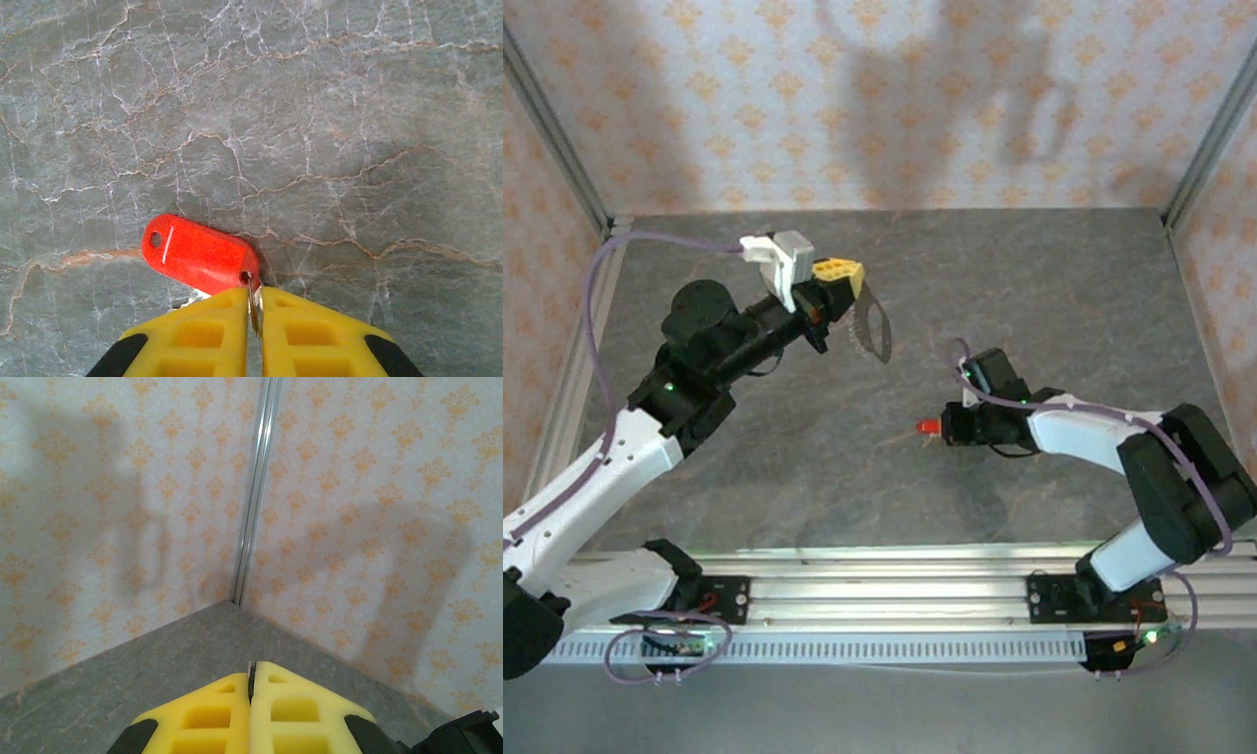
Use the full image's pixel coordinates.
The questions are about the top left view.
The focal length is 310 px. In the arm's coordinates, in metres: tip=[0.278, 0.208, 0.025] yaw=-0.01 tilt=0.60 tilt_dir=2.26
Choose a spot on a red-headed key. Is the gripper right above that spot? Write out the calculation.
Red-headed key: pixel (200, 255)
Going straight down, the gripper lands at: (265, 293)
Offset right in the picture ≈ -0.020 m
Offset up in the picture ≈ 0.012 m
Picture right, in the arm's axes = (cos(yaw), sin(yaw)) = (cos(-0.01), sin(-0.01)) = (1.000, -0.010)
Picture up, in the arm's axes = (-sin(yaw), cos(yaw)) = (0.010, 1.000)
Move = offset right * picture right + offset up * picture up = -0.020 * (1.000, -0.010) + 0.012 * (0.010, 1.000) = (-0.020, 0.012) m
New position = tip + move = (0.278, 0.208) + (-0.020, 0.012) = (0.258, 0.220) m
Distance to move = sqrt((-0.020)^2 + 0.012^2) = 0.023 m
Lined up (within 0.02 m)? 0.023 >= 0.02, so no
